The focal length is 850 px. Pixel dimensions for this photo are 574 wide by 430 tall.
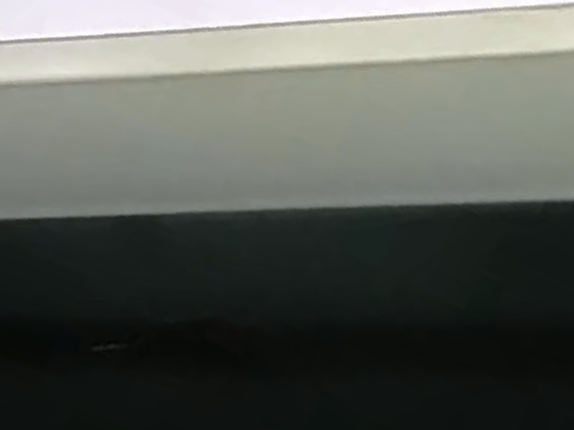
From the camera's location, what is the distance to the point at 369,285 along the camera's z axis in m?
0.714

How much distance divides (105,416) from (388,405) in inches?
8.98

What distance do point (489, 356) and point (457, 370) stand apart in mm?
27

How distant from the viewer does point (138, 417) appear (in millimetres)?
683

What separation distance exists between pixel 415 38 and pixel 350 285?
47.8cm

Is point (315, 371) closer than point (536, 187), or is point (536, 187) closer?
point (536, 187)

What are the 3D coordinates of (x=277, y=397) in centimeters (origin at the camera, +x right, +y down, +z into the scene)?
(-0.8, 15.0, 69.3)

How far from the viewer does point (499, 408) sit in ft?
2.186

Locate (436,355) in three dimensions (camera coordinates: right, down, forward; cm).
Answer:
(11.8, 11.2, 68.9)

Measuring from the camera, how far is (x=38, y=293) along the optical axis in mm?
900

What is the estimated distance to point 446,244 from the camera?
0.709m

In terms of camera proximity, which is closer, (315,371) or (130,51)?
(130,51)

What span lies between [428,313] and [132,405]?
0.252 meters

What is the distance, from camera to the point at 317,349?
27.65 inches

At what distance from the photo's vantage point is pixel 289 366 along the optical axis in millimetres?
700

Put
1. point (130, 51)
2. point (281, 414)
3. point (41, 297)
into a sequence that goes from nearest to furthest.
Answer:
point (130, 51), point (281, 414), point (41, 297)

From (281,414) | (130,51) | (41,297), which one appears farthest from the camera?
(41,297)

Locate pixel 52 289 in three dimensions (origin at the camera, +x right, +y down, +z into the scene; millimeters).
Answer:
(-257, 82, 907)

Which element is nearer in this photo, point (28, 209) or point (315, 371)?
point (28, 209)

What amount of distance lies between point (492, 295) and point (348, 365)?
0.126m

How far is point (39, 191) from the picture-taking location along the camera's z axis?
253 millimetres

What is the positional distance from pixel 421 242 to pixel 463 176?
0.458 metres

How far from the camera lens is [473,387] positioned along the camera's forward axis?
676 mm
